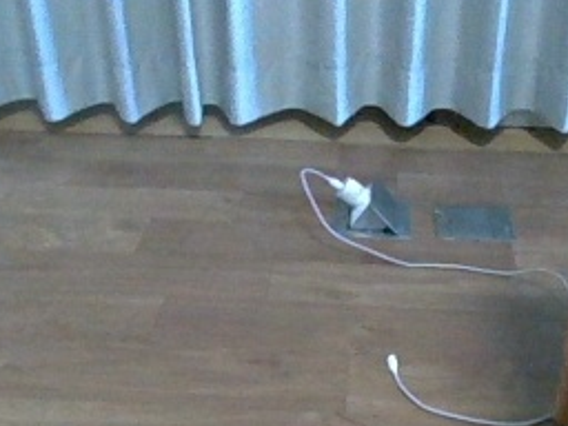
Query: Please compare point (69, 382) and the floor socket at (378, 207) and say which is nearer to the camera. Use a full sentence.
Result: Measured from the camera, the closer of point (69, 382) and the floor socket at (378, 207) is point (69, 382).
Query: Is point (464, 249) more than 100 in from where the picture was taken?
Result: nope
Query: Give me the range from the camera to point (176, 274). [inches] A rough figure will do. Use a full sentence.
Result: The distance from the camera to point (176, 274) is 49 in.
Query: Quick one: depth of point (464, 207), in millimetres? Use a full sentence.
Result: The estimated depth of point (464, 207) from the camera is 1459 mm.
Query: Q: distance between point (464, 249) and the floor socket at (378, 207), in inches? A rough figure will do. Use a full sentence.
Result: The distance of point (464, 249) from the floor socket at (378, 207) is about 7 in.
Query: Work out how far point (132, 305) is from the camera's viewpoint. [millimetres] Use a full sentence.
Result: From the viewpoint of this photo, point (132, 305) is 1183 mm away.
